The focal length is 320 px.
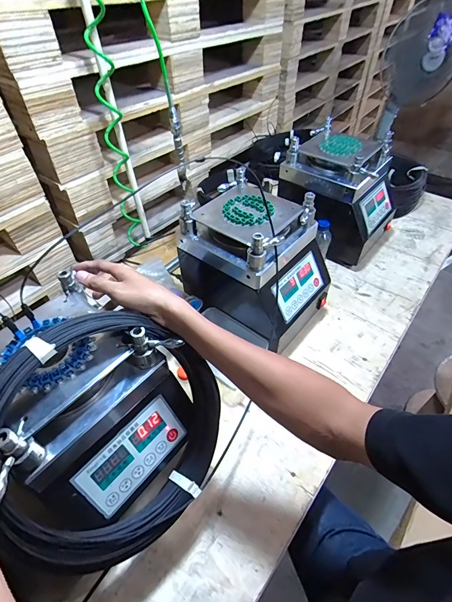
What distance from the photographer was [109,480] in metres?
0.435

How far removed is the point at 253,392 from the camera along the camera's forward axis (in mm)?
404

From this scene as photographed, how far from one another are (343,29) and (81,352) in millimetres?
1777

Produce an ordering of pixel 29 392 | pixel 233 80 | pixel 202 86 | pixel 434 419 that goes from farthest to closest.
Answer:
pixel 233 80
pixel 202 86
pixel 29 392
pixel 434 419

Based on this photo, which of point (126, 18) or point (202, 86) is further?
point (202, 86)

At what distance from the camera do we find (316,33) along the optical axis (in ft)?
4.766

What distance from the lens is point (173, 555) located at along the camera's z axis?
19.51 inches

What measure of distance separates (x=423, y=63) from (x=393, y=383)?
57.95 inches

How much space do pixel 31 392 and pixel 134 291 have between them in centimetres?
17.3

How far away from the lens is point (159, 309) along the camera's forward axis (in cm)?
41.9

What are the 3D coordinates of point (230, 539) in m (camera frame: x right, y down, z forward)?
(0.008, 0.378, 0.512)

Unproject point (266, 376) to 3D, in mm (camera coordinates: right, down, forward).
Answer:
(49, 91, 391)

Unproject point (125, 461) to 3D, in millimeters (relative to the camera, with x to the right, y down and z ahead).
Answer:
(-139, 223, 449)

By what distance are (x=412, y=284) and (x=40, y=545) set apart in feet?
3.135

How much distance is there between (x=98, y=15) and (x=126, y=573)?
1.024 meters

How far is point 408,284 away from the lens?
35.38 inches

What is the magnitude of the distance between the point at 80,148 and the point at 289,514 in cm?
93.4

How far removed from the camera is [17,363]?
350mm

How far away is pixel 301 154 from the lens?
0.875 meters

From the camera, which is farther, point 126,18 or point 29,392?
point 126,18

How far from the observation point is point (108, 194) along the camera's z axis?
3.080ft

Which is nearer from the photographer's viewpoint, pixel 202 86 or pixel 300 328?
pixel 300 328

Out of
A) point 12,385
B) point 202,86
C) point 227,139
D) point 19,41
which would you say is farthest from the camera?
point 227,139
